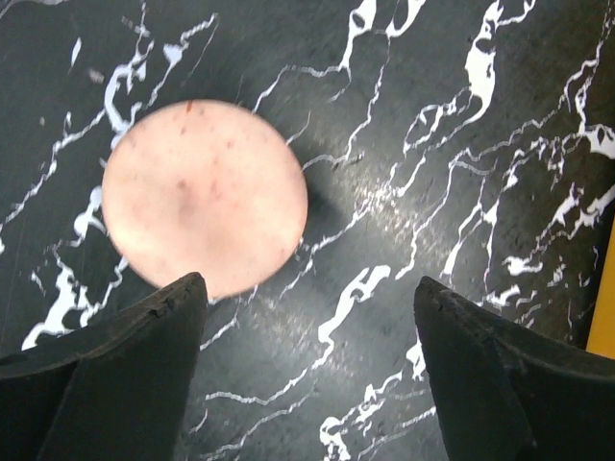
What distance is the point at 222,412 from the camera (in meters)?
0.224

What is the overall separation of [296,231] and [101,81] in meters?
0.106

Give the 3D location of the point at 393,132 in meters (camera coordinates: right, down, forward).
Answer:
(0.041, -0.047, 0.198)

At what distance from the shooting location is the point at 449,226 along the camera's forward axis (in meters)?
0.213

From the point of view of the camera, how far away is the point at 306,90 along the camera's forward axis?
0.621ft

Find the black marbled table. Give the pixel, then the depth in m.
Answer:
(454, 115), 0.200 m

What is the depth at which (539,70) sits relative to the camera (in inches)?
7.85

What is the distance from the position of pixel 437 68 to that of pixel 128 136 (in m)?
0.142

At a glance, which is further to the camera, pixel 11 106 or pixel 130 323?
pixel 11 106

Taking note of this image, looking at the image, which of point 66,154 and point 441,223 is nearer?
point 66,154

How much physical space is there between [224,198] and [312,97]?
6.1 centimetres

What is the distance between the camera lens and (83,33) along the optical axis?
174 millimetres

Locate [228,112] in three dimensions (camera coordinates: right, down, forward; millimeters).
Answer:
(-33, -50, 176)

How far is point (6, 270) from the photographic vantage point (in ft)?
0.634

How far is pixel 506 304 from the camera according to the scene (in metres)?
0.229

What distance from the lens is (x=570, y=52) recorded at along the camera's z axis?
0.652 feet

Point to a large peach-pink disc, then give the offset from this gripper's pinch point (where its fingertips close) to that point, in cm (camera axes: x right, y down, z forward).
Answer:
(205, 197), offset (-4.5, -3.4, 3.4)

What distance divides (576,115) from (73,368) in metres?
0.237

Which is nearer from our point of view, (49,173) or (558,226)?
(49,173)
